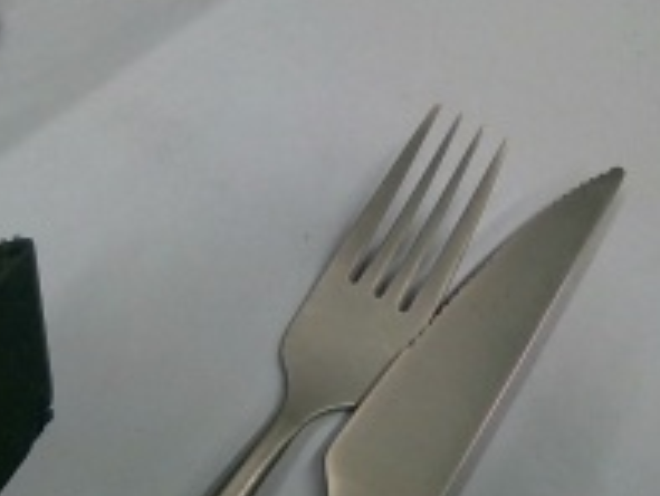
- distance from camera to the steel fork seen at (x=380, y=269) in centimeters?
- roughly 15.1 cm
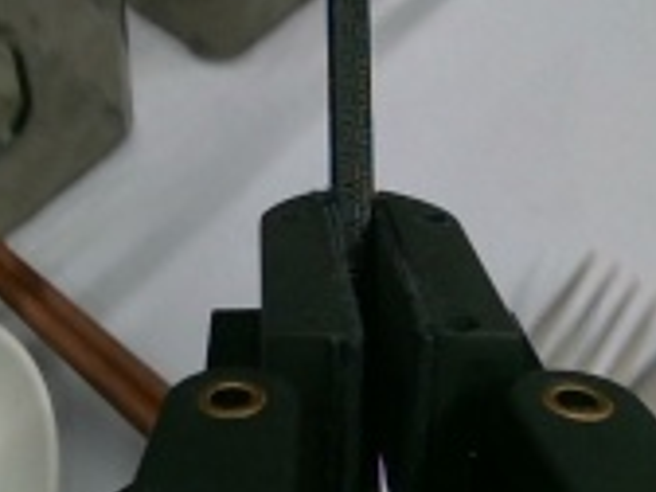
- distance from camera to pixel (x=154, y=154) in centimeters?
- roughly 21.5 cm
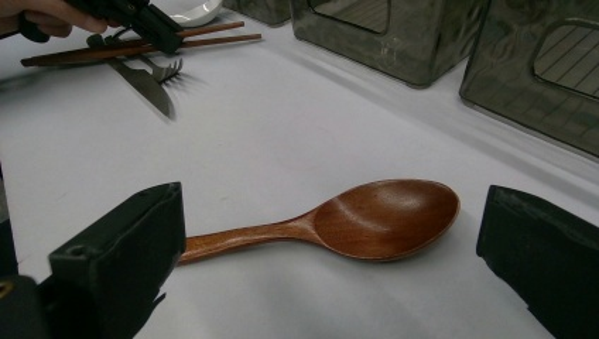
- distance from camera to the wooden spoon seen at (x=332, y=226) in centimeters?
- roughly 14.5 cm
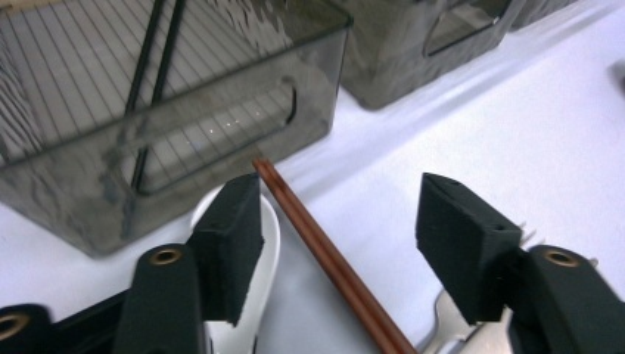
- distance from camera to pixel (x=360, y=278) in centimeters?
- roughly 14.4 cm
